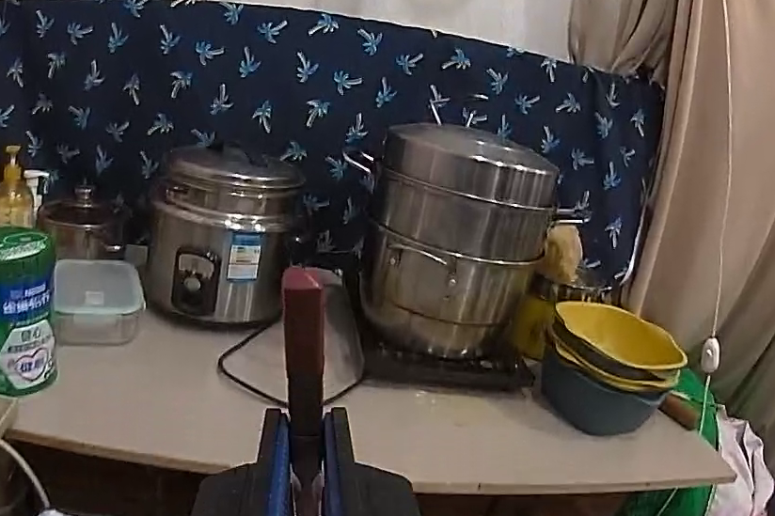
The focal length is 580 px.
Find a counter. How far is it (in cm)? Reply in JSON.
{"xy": [398, 426], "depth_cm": 74.6}
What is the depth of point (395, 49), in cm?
102.6
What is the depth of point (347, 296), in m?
1.120
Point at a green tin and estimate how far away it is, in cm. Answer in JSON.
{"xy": [7, 308], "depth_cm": 59.9}
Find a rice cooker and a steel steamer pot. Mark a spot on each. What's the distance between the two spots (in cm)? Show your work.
Rice cooker: at (225, 247), depth ≈ 84.8 cm
Steel steamer pot: at (459, 237), depth ≈ 77.8 cm
Offset across the image ≈ 33.0 cm
Depth offset = 84.8 - 77.8 = 7.0 cm
Distance = √(offset across the image² + depth offset²) = √(33.0² + 7.0²) = 33.7 cm
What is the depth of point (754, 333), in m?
1.068
